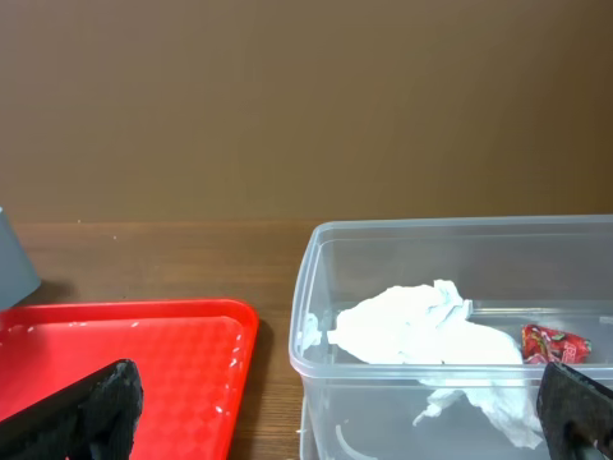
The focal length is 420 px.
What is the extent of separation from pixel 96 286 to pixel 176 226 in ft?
0.552

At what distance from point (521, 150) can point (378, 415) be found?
0.449 metres

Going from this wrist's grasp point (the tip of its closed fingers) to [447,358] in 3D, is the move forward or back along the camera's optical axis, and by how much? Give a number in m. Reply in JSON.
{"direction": "forward", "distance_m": 0.204}

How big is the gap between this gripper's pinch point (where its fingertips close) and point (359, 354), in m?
0.252

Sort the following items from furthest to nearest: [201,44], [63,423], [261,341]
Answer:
[201,44] > [261,341] > [63,423]

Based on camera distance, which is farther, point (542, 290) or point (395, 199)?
point (395, 199)

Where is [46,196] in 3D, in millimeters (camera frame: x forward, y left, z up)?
(703, 420, 55)

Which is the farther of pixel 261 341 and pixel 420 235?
pixel 261 341

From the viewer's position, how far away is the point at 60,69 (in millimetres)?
602

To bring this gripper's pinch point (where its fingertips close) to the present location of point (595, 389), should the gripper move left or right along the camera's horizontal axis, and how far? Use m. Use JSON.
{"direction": "right", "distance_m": 0.047}

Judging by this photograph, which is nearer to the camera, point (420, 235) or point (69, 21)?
point (420, 235)

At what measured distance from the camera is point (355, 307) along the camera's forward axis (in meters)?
0.396

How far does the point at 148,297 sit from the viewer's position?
0.485 m

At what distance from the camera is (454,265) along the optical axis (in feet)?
1.208

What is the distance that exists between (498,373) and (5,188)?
0.788 meters

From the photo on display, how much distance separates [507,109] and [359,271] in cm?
31.8

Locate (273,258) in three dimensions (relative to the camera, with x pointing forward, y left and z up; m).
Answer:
(0.543, 0.041, -0.037)

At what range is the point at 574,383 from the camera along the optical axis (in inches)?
3.06

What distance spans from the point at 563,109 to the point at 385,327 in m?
0.389

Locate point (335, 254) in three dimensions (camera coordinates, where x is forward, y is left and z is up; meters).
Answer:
(0.373, -0.026, -0.022)

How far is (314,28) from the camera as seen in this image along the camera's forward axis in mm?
519

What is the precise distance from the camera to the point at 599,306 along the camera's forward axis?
1.211ft

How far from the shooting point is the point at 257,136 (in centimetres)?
59.5

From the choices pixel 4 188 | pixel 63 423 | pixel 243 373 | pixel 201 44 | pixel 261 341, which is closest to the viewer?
pixel 63 423

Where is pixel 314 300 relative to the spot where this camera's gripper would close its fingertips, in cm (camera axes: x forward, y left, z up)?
(20.7, 0.1, -1.7)

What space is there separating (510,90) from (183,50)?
42.9cm

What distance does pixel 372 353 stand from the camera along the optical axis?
1.086 feet
